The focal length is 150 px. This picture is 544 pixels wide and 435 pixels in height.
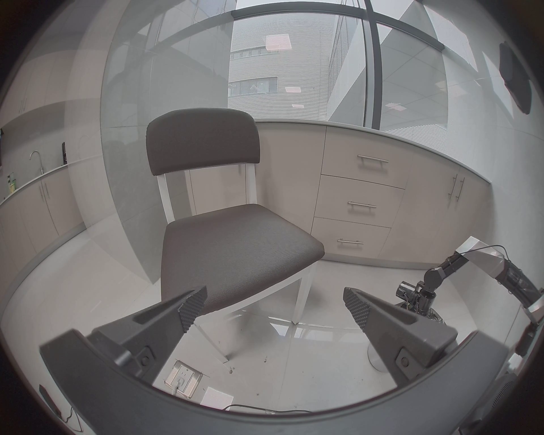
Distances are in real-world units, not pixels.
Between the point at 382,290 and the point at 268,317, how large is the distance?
0.680 metres

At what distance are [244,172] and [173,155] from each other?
39.2cm

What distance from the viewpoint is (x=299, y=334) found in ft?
1.669

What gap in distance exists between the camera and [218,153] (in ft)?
1.499

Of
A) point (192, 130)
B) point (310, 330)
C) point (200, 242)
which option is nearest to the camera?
point (200, 242)

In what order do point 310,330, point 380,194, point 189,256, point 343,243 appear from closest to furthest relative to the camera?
point 189,256, point 310,330, point 380,194, point 343,243

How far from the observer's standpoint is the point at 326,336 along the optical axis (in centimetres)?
49.4

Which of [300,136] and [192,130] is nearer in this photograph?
[192,130]

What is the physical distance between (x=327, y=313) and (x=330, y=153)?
74.1cm

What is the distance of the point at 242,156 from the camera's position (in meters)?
0.507

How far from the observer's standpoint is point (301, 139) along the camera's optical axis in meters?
0.602

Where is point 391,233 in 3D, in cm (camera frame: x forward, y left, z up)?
(68.2, -67.8, -9.4)

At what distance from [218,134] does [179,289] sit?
18.06 inches

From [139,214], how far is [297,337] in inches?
35.45

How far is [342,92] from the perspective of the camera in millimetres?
807

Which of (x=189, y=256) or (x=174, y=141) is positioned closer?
(x=189, y=256)

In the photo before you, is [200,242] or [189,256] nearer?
[189,256]

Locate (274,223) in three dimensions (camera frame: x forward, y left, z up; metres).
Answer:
(0.445, -0.007, -0.019)

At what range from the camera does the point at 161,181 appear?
404 mm

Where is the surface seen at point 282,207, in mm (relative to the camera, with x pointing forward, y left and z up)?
(773, -59, 53)

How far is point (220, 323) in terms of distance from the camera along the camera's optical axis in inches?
20.94

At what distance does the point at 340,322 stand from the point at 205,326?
0.601 metres

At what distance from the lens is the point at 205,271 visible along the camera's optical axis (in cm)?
26.1
